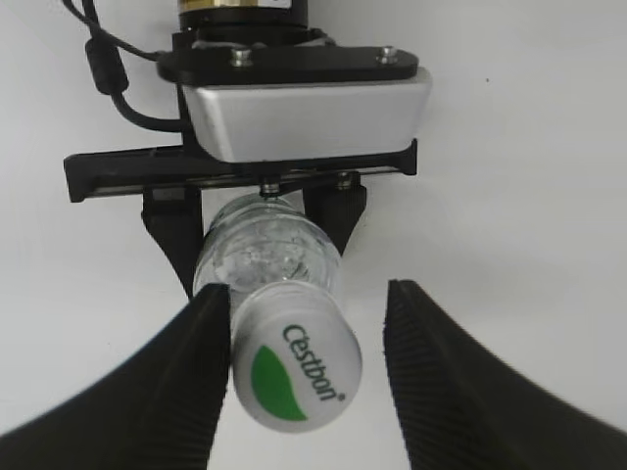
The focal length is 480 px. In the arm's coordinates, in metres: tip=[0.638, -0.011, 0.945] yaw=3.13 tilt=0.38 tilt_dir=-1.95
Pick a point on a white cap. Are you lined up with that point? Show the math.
White cap: at (297, 354)
Spot straight below the gripper: (311, 317)
Gap right in the image ≈ -0.006 m
Gap up in the image ≈ -0.004 m
Image right, in the arm's axes = (cos(yaw), sin(yaw)) = (cos(3.13), sin(3.13)) = (-1.000, 0.012)
Image up, in the arm's axes = (-sin(yaw), cos(yaw)) = (-0.012, -1.000)
Move = gap right * image right + gap up * image up = -0.006 * (-1.000, 0.012) + (-0.004) * (-0.012, -1.000) = (0.006, 0.004) m
New position = tip + move = (0.638, -0.011) + (0.006, 0.004) = (0.644, -0.007) m
Length of the move = sqrt(0.006^2 + 0.004^2) = 0.007 m
Lined up (within 0.02 m)? 0.007 < 0.02, so yes
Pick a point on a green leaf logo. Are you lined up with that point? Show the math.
Green leaf logo: at (272, 389)
Spot straight below the gripper: (311, 317)
Gap right in the image ≈ -0.011 m
Gap up in the image ≈ -0.012 m
Image right, in the arm's axes = (cos(yaw), sin(yaw)) = (cos(3.13), sin(3.13)) = (-1.000, 0.012)
Image up, in the arm's axes = (-sin(yaw), cos(yaw)) = (-0.012, -1.000)
Move = gap right * image right + gap up * image up = -0.011 * (-1.000, 0.012) + (-0.012) * (-0.012, -1.000) = (0.011, 0.012) m
New position = tip + move = (0.638, -0.011) + (0.011, 0.012) = (0.649, 0.001) m
Length of the move = sqrt(0.011^2 + 0.012^2) = 0.016 m
Lined up (within 0.02 m)? 0.016 < 0.02, so yes
